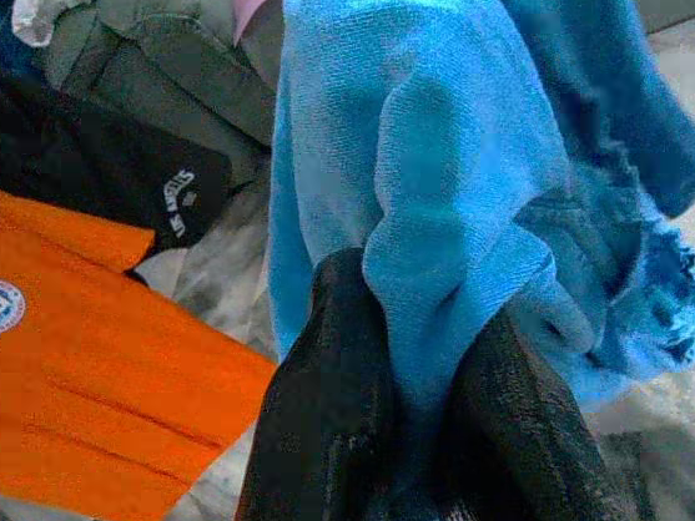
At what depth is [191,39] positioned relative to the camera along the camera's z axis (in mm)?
906

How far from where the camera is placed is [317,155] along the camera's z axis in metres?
0.099

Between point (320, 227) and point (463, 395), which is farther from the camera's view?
point (320, 227)

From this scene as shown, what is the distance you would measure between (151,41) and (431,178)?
1.000 meters

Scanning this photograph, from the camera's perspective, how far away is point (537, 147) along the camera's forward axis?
99 millimetres

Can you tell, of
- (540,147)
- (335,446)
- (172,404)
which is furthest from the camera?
(172,404)

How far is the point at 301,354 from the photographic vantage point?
0.213 ft

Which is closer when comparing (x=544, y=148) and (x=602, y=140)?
(x=544, y=148)

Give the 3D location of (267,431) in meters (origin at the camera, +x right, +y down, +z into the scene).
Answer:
(-0.010, 0.021, 0.061)

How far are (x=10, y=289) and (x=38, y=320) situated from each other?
5.6cm

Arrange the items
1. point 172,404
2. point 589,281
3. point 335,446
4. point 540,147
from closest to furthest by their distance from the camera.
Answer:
point 335,446 < point 540,147 < point 589,281 < point 172,404

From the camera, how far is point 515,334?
0.066m

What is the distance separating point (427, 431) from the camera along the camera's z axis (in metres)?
0.069

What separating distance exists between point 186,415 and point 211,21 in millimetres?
673

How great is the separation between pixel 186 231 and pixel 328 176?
2.807 feet

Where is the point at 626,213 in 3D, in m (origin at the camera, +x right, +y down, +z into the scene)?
(0.080, -0.013, 0.141)

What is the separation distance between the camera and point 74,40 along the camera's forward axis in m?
0.931

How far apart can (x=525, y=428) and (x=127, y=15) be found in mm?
1021

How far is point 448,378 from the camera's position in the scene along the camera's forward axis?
2.60 inches

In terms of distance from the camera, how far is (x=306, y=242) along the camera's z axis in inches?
4.93

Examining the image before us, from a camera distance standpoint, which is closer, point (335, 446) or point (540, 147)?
point (335, 446)

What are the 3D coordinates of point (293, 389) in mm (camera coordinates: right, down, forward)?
(-6, 16, 62)
